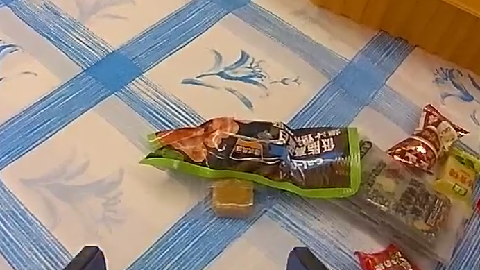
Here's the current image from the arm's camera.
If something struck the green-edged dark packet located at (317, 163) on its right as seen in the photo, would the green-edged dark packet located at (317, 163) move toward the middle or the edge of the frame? The middle
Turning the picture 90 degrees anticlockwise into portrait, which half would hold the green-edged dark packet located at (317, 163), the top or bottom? Top
